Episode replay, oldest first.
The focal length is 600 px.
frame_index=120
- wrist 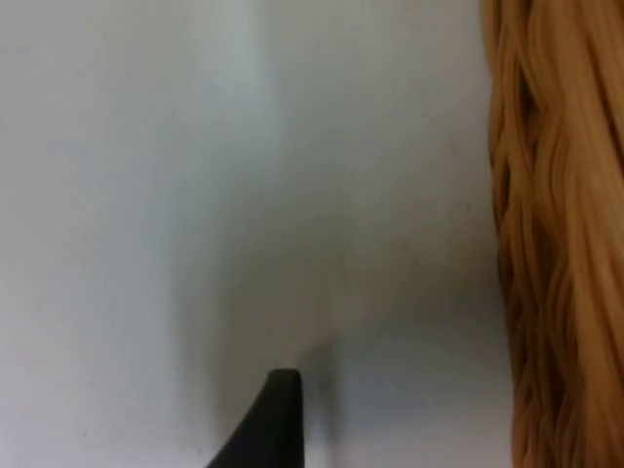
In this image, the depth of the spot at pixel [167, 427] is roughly 11.6 centimetres.
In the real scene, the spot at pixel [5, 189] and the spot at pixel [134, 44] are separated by 3.4 centimetres, point to point.
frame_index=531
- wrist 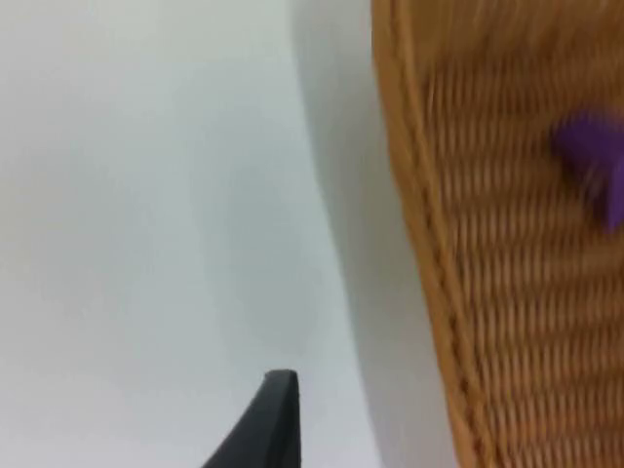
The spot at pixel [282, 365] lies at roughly 30.3 centimetres from the camera.
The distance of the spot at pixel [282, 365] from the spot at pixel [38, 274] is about 12.8 centimetres.
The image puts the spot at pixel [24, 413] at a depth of 28.1 centimetres.
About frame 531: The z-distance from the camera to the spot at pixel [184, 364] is 29.6 centimetres.
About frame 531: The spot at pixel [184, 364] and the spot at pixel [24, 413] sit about 7.5 centimetres from each other.
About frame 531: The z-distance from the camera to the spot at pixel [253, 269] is 31.2 centimetres.
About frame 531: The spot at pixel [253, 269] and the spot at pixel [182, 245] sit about 3.8 centimetres from each other.
